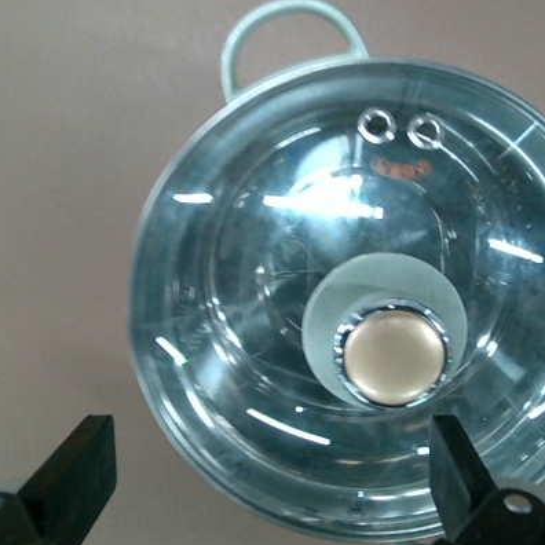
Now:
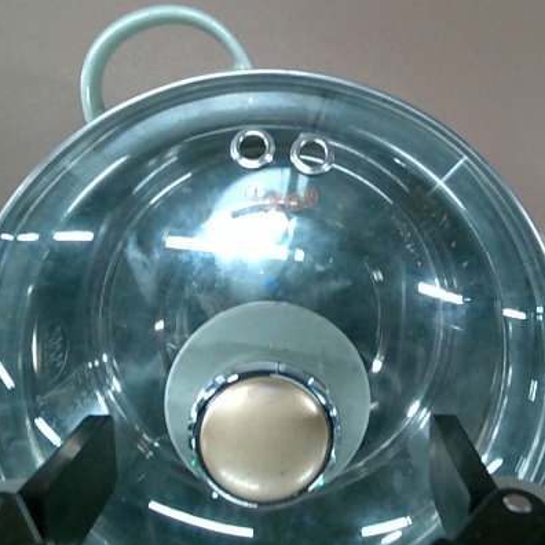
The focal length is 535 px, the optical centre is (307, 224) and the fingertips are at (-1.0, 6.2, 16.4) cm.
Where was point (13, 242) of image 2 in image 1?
[173, 197]
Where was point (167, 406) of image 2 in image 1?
[306, 333]
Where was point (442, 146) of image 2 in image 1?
[526, 122]
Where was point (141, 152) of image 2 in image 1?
[271, 124]
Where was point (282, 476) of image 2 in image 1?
[408, 385]
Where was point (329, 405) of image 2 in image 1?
[444, 333]
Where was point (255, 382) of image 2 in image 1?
[387, 314]
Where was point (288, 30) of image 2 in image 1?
[375, 6]
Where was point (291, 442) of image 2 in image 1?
[415, 360]
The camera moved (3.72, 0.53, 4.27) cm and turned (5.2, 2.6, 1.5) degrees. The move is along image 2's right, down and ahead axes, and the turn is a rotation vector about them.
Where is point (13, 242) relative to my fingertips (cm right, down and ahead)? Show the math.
Match in image 1: (173, 197)
Lens distortion: small
With the camera's turn undone = (173, 197) rotated by (-5.2, -2.6, -1.5) degrees = (147, 249)
Parallax in x = 147 − 13 = 134 px
Pixels from centre = 147 − 307 = -160 px
Depth = (focal length × move right − pixels from centre × move ahead) ÷ parallax = (535 × 3.72 − (-160) × 4.27) ÷ 134 = (1990.2 − (-683.2)) ÷ 134 = 2673.4 ÷ 134 = 20.0 cm
Right of the camera = (x − centre x) × depth ÷ focal length = (13 − 307) × 20.0 ÷ 535 = -11.0 cm
Down from the camera = (y − centre y) × depth ÷ focal length = (242 − 224) × 20.0 ÷ 535 = 0.7 cm
Offset = (right, down, depth) − fingertips = (-11.0, 0.7, 20.0) − (-1.0, 6.2, 16.4) = (-10.0, -5.5, 3.6) cm
Between the fingers? no
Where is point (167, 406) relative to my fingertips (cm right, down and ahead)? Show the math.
Match in image 1: (306, 333)
Lens distortion: small
With the camera's turn undone = (306, 333) rotated by (-5.2, -2.6, -1.5) degrees = (285, 385)
Parallax in x = 285 − 167 = 118 px
Pixels from centre = 285 − 307 = -22 px
Depth = (focal length × move right − pixels from centre × move ahead) ÷ parallax = (535 × 3.72 − (-22) × 4.27) ÷ 118 = (1990.2 − (-93.94)) ÷ 118 = 2084.14 ÷ 118 = 17.7 cm
Right of the camera = (x − centre x) × depth ÷ focal length = (167 − 307) × 17.7 ÷ 535 = -4.6 cm
Down from the camera = (y − centre y) × depth ÷ focal length = (406 − 224) × 17.7 ÷ 535 = 6.0 cm
Offset = (right, down, depth) − fingertips = (-4.6, 6.0, 17.7) − (-1.0, 6.2, 16.4) = (-3.6, -0.2, 1.3) cm
Between the fingers? maybe
